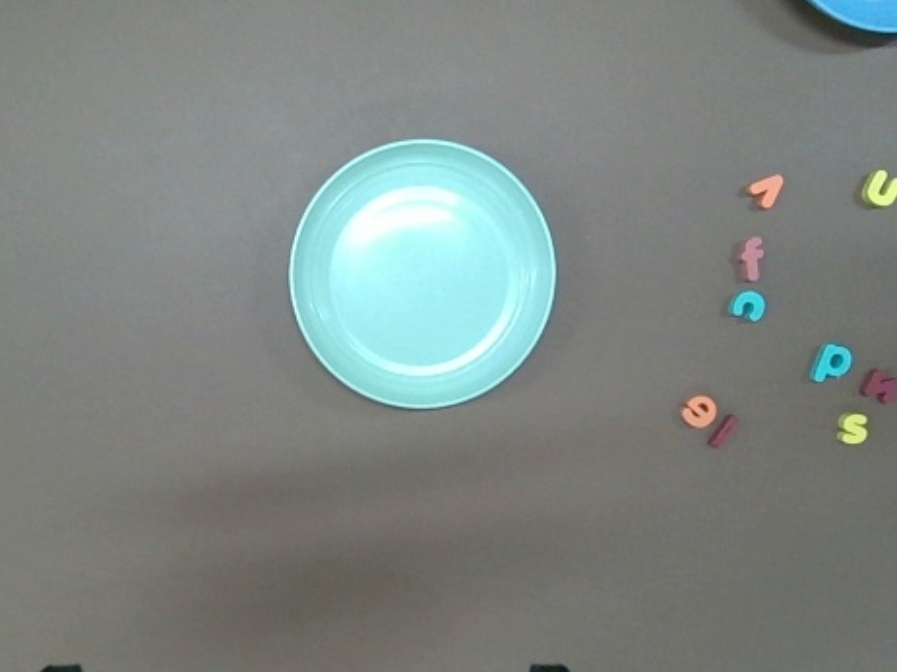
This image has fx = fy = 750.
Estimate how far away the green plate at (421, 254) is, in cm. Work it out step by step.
Real span ~ 19.7 cm
Edge pixels: (422, 140), (422, 407)
Span in the image = 407 - 140 = 267 px
Depth = focal length * real span / span in the image = 750 * 19.7 / 267 = 55.3 cm
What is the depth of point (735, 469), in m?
0.61
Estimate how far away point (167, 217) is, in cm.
57.0
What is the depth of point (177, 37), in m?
0.55
